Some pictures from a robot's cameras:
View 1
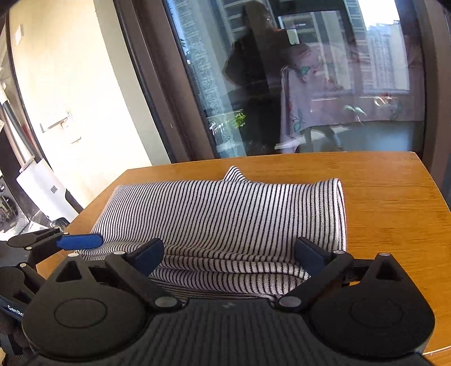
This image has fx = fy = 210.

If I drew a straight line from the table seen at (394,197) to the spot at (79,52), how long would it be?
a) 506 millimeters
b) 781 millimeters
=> b)
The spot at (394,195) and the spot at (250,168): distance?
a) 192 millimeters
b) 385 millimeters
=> a)
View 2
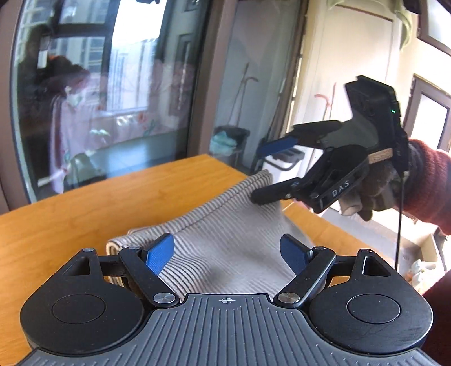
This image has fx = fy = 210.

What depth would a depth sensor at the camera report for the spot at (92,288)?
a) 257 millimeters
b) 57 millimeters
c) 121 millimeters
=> b)
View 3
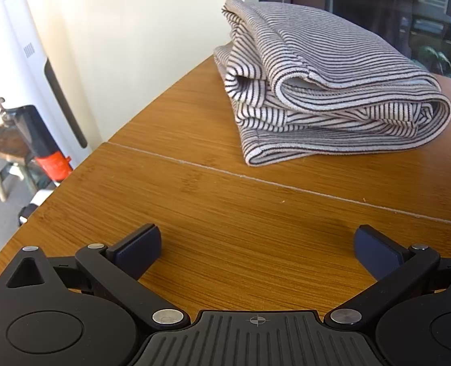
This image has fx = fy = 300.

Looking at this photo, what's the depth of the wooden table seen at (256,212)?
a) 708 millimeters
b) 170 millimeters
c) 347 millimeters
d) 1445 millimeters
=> b)
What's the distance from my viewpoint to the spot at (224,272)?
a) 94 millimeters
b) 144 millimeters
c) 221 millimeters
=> b)
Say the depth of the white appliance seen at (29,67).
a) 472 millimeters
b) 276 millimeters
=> a)
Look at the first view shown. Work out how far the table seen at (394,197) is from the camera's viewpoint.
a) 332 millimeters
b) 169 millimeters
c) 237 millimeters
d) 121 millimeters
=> b)
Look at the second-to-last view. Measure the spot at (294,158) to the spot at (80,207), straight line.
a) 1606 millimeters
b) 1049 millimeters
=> b)
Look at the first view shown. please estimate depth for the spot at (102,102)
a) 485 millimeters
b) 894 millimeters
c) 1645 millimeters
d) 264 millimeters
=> a)
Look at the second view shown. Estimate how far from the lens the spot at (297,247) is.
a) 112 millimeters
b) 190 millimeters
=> a)
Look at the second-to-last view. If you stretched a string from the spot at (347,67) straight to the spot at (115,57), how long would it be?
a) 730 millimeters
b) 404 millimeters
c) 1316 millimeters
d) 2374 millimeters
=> c)
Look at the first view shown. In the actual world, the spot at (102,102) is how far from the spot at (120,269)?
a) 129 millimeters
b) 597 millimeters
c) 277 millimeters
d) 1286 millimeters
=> b)
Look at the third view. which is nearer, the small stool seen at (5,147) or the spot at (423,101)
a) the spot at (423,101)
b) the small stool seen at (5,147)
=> a)
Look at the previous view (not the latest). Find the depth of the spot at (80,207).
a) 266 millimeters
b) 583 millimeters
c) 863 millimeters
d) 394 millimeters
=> a)
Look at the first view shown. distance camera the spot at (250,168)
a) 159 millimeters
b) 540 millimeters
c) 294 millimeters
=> c)
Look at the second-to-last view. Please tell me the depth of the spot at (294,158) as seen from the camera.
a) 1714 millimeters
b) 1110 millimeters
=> b)
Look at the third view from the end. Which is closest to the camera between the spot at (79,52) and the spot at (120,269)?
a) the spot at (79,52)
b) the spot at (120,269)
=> b)
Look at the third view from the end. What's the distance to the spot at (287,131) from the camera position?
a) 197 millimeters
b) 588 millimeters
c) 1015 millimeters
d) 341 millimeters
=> b)
